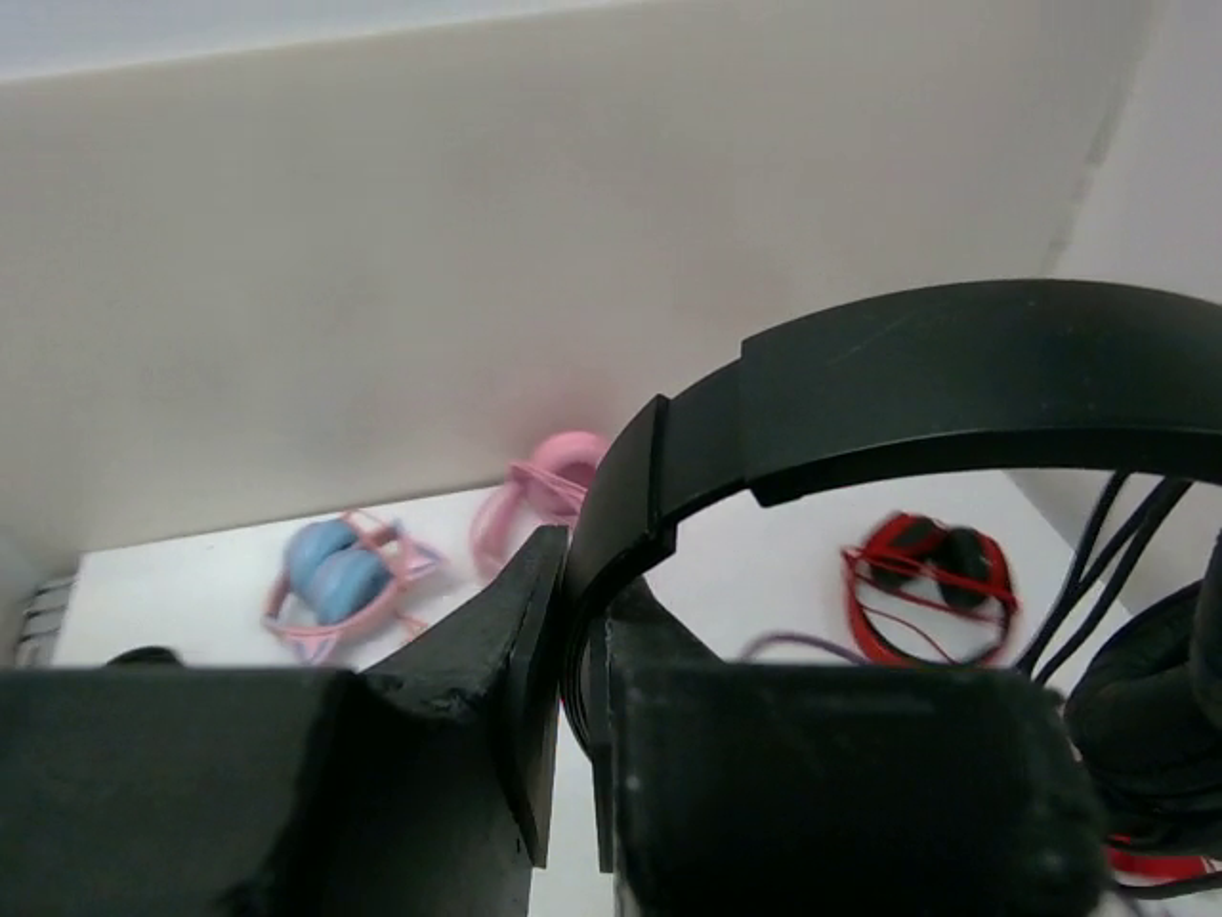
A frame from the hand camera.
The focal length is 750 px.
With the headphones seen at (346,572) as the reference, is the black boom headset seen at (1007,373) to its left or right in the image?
right
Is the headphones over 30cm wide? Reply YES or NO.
NO
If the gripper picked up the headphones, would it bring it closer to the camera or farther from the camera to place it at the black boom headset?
closer
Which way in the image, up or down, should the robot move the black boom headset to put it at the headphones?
down
